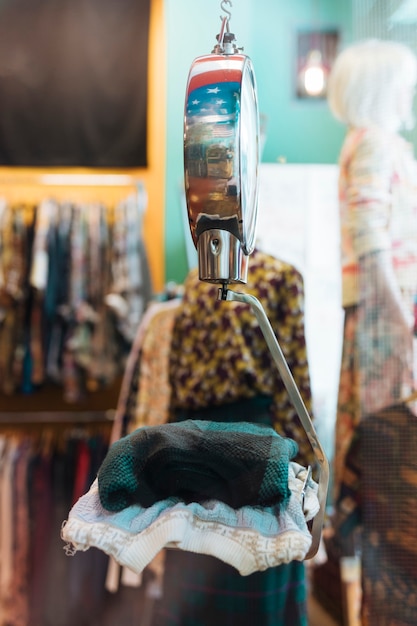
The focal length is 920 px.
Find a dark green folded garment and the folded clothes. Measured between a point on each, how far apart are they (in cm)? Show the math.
Dark green folded garment: pixel (198, 464), depth: about 105.2 cm
Folded clothes: pixel (197, 528), depth: about 101.1 cm
Offset in the image plane: about 6.3 cm
Depth offset = 105.2 - 101.1 = 4.1 cm
Total distance = sqrt(offset in the image plane^2 + depth offset^2) = sqrt(6.3^2 + 4.1^2) = 7.5 cm
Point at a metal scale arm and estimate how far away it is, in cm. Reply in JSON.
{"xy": [295, 402], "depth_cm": 111.8}
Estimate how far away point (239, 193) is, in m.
1.025
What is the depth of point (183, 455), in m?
1.052
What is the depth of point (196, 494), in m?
1.048
